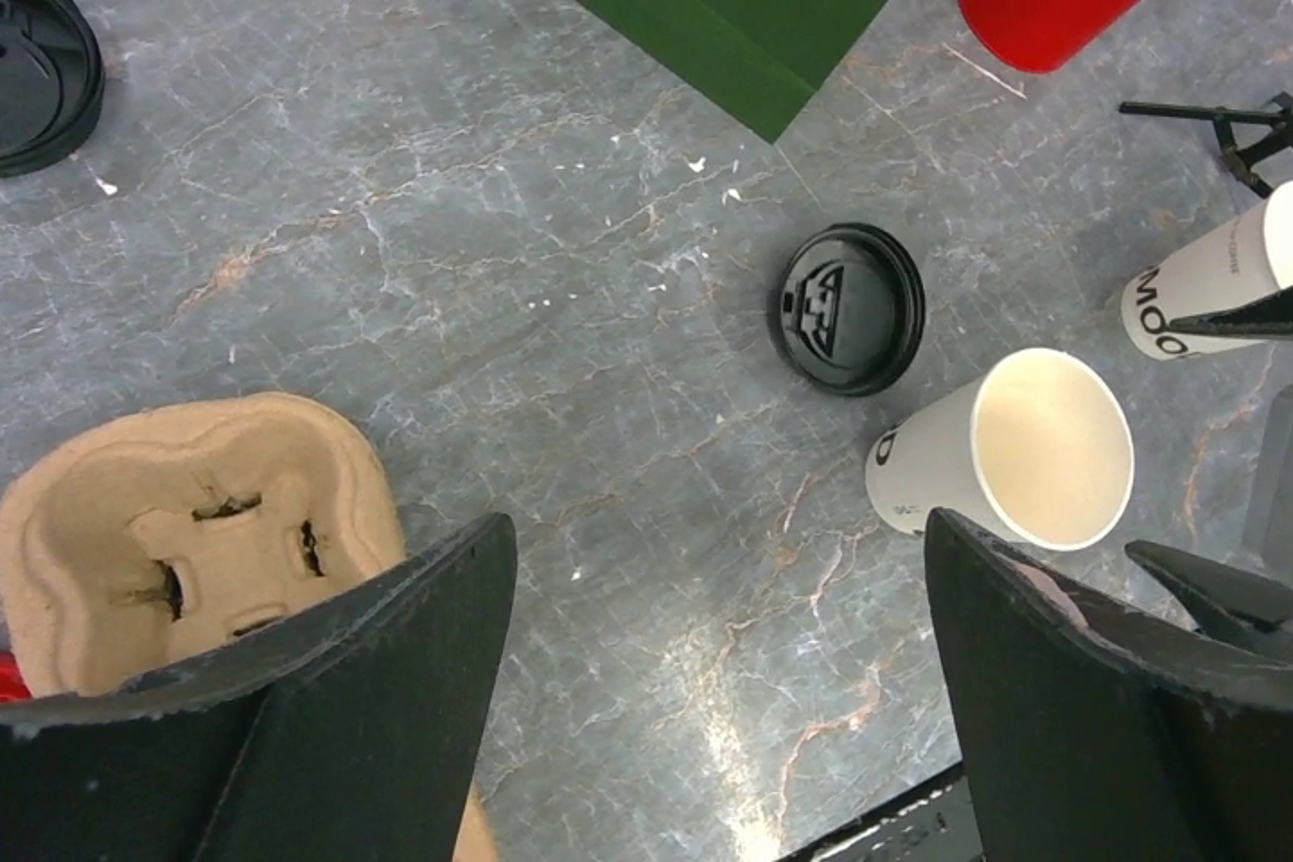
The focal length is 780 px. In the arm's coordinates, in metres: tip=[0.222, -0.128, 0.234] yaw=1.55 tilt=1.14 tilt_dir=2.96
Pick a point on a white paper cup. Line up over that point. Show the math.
White paper cup: at (1283, 243)
Where the gripper would land: (555, 582)
Error right in the picture ≈ 0.366 m
Error up in the picture ≈ 0.180 m
Picture right, in the arm's axes = (cos(yaw), sin(yaw)) = (cos(1.55), sin(1.55)) = (0.021, 1.000)
Picture up, in the arm's axes = (-sin(yaw), cos(yaw)) = (-1.000, 0.021)
Move = error right × picture right + error up × picture up = 0.366 × (0.021, 1.000) + 0.180 × (-1.000, 0.021) = (-0.172, 0.370) m
Target = tip + move = (0.222, -0.128) + (-0.172, 0.370) = (0.050, 0.242) m
Length of the move = √((-0.172)² + 0.370²) = 0.408 m
Lined up before moving (within 0.02 m)? 0.408 ≥ 0.02, so no
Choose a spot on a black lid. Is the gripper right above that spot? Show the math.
Black lid: at (850, 297)
Where the gripper would land: (555, 582)
Error right in the picture ≈ 0.151 m
Error up in the picture ≈ 0.155 m
Picture right, in the arm's axes = (cos(yaw), sin(yaw)) = (cos(1.55), sin(1.55)) = (0.021, 1.000)
Picture up, in the arm's axes = (-sin(yaw), cos(yaw)) = (-1.000, 0.021)
Move = error right × picture right + error up × picture up = 0.151 × (0.021, 1.000) + 0.155 × (-1.000, 0.021) = (-0.152, 0.154) m
Target = tip + move = (0.222, -0.128) + (-0.152, 0.154) = (0.070, 0.026) m
Length of the move = √((-0.152)² + 0.154²) = 0.216 m
Lined up (within 0.02 m)? 0.216 ≥ 0.02, so no
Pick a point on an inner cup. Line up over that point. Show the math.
Inner cup: at (1049, 439)
Where the gripper would land: (555, 582)
Error right in the picture ≈ 0.227 m
Error up in the picture ≈ 0.068 m
Picture right, in the arm's axes = (cos(yaw), sin(yaw)) = (cos(1.55), sin(1.55)) = (0.021, 1.000)
Picture up, in the arm's axes = (-sin(yaw), cos(yaw)) = (-1.000, 0.021)
Move = error right × picture right + error up × picture up = 0.227 × (0.021, 1.000) + 0.068 × (-1.000, 0.021) = (-0.063, 0.228) m
Target = tip + move = (0.222, -0.128) + (-0.063, 0.228) = (0.159, 0.100) m
Length of the move = √((-0.063)² + 0.228²) = 0.237 m
Lined up before moving (within 0.02 m)? 0.237 ≥ 0.02, so no
